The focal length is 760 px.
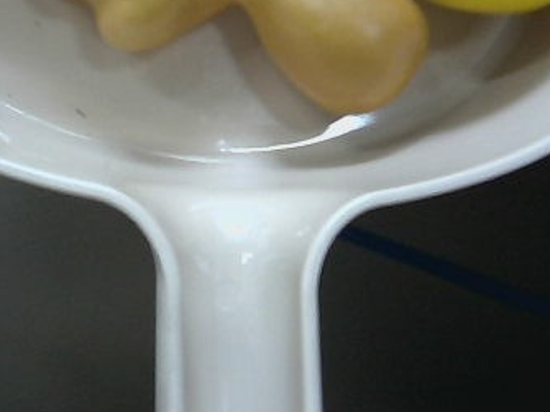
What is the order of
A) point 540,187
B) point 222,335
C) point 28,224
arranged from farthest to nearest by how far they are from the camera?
point 28,224, point 540,187, point 222,335

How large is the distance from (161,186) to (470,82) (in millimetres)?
89

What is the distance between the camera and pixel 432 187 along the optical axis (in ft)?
0.508

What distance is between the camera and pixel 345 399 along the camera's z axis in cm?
45.0

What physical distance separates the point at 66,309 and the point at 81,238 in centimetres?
4.8

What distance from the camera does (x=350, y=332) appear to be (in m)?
0.434

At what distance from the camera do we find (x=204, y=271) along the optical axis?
0.135m

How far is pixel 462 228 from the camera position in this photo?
406 millimetres

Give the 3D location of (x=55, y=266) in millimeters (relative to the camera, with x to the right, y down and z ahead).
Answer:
(-129, 36, 440)

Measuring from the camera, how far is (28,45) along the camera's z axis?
18.8cm

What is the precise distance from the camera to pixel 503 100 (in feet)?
0.610

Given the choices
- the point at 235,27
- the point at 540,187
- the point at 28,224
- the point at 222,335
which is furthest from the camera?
the point at 28,224

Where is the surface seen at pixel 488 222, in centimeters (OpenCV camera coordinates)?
(10.7, 0.8, 40.4)

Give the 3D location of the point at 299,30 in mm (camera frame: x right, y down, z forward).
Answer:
(6, -39, 171)

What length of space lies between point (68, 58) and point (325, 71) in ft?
0.218

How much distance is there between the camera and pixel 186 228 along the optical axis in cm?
13.9

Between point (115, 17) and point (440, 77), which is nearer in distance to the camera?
point (115, 17)

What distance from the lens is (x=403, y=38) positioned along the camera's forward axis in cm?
17.1

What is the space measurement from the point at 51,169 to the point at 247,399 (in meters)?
0.056

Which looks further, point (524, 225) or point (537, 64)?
point (524, 225)

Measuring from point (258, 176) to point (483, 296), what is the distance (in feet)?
0.918

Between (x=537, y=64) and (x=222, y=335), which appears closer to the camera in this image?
(x=222, y=335)
